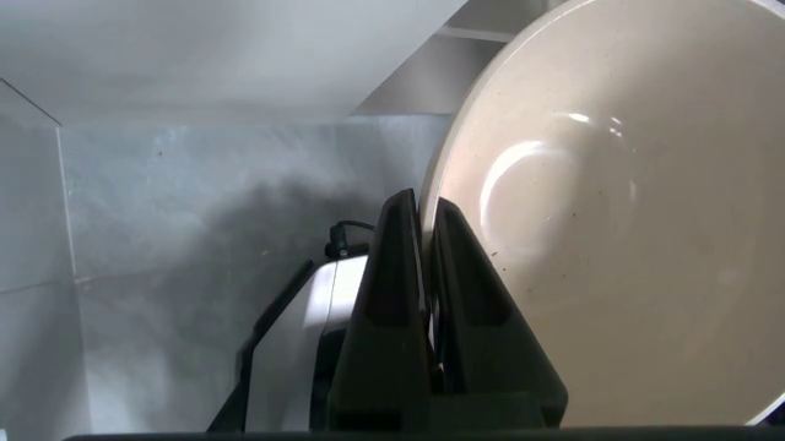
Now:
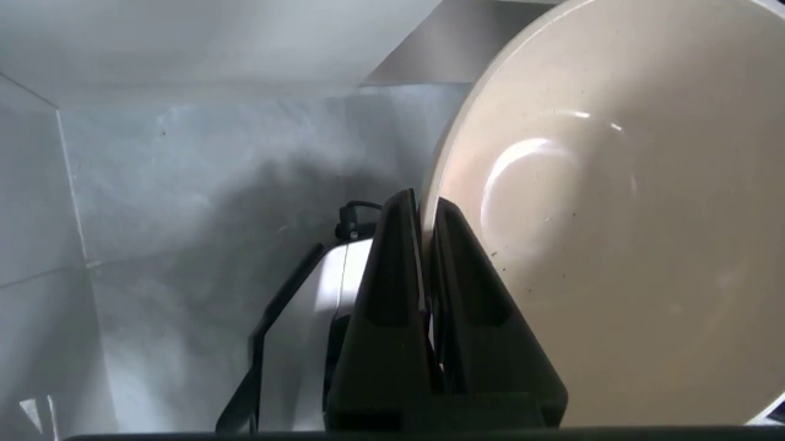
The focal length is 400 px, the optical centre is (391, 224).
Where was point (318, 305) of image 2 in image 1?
[307, 321]
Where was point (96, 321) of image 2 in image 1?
[80, 338]
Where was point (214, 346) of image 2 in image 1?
[198, 366]
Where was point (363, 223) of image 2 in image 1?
[352, 243]
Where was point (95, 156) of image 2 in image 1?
[91, 173]
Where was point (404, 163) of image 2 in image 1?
[391, 189]
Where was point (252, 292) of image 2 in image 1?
[239, 311]
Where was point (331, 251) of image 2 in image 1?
[321, 268]
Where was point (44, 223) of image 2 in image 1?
[38, 236]
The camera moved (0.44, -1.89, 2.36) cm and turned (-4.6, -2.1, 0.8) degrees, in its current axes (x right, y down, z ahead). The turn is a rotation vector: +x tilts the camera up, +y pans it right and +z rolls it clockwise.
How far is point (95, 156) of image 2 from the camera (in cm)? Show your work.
Match in image 1: (91, 173)
Lens distortion: small
Without the rotation = (91, 173) rotated by (4.6, 2.1, -0.8) degrees = (109, 146)
Shift in x = 109 − 95 = 14 px
Pixels from centre = 109 − 391 = -282 px
Depth = (focal length × move right − pixels from centre × move ahead) ÷ shift = (400 × 0.44 − (-282) × 2.36) ÷ 14 = (176 − (-665.52)) ÷ 14 = 841.52 ÷ 14 = 60.1 cm
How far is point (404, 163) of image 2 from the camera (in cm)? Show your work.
Match in image 1: (391, 189)
Lens distortion: small
Without the rotation = (391, 189) rotated by (4.6, 2.1, -0.8) degrees = (405, 156)
Shift in y = 156 − 163 = -7 px, too small to triangulate
Estimated depth ≈ 80.4 cm
